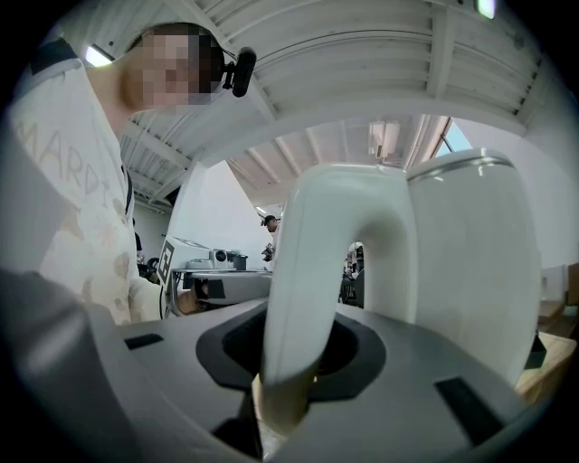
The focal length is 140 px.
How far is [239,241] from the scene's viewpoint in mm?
3492

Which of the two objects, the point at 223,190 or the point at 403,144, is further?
the point at 403,144

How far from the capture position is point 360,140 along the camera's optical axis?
4669 mm

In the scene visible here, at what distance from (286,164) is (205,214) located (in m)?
5.248

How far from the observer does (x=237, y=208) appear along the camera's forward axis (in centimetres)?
357.9

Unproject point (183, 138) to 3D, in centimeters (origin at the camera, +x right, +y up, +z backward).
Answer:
(-179.1, 152.6, -165.4)

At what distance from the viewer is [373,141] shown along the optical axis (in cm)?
396.1

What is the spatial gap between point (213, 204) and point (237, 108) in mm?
1968

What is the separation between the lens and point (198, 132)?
1.601 meters

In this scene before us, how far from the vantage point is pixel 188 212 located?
6.084 feet

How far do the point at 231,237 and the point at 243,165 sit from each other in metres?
4.843

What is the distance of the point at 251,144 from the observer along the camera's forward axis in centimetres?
165.4

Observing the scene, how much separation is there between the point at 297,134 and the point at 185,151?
4.427 m

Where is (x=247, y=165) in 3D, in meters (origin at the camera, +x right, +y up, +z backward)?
(-2.234, 3.356, -6.412)

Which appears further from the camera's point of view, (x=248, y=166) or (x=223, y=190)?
(x=248, y=166)

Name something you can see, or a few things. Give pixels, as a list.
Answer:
- smooth white plastic electric kettle (471, 263)

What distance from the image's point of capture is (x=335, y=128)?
440.2cm

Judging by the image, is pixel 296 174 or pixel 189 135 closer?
pixel 189 135
